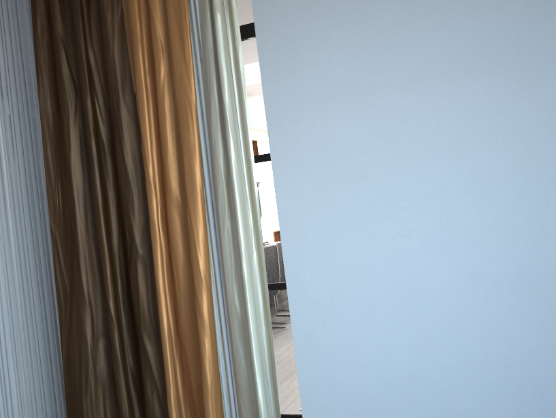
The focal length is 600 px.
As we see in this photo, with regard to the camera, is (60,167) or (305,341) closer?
(305,341)

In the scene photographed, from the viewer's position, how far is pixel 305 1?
2088 mm

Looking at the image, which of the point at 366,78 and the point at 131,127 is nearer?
the point at 366,78

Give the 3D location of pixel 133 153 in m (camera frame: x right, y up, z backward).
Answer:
(-0.54, 0.21, -2.25)

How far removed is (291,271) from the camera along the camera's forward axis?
2146mm

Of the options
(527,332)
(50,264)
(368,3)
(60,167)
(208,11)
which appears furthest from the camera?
(50,264)

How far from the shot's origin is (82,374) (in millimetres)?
2237

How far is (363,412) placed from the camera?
2072 millimetres

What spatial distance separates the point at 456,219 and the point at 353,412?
2.46ft

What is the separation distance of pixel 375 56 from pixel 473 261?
740 mm

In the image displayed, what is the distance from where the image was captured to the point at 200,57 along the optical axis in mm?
2185

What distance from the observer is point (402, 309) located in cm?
201

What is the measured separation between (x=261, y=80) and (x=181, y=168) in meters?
0.43

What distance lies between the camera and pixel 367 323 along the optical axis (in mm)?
2055

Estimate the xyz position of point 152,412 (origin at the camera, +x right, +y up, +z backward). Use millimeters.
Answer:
(-460, -747, -2220)

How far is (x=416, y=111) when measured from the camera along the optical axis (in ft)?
6.46

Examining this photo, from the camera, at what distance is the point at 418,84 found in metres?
1.96

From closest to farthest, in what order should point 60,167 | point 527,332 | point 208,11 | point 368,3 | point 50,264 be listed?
point 527,332 < point 368,3 < point 208,11 < point 60,167 < point 50,264

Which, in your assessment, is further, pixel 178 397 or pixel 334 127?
pixel 178 397

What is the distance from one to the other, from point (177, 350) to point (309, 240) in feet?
2.10

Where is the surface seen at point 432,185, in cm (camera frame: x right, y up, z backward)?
(50, 8, -196)

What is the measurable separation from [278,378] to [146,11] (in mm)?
1508

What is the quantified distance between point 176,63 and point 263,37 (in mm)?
324
